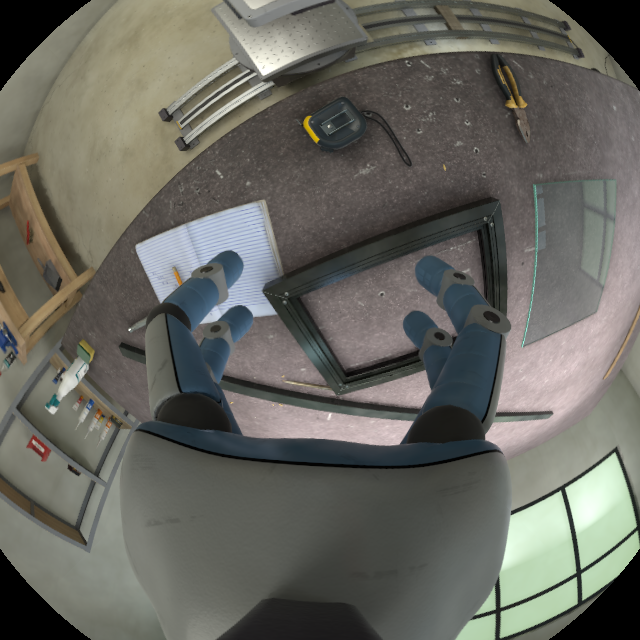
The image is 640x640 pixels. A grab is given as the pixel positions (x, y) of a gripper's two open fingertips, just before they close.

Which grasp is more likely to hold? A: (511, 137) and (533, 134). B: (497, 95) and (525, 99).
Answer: B

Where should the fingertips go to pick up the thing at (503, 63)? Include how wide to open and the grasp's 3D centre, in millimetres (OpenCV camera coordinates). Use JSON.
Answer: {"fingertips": [[491, 91], [525, 92]], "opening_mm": 77, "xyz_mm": [274, -331, 142]}

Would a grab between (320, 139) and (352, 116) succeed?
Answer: No

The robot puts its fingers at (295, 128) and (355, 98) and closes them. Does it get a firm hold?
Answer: Yes

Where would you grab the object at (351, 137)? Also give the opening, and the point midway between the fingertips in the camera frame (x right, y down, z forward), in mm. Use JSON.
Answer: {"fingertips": [[307, 146], [365, 111]], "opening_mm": 88, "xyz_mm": [20, -235, 222]}

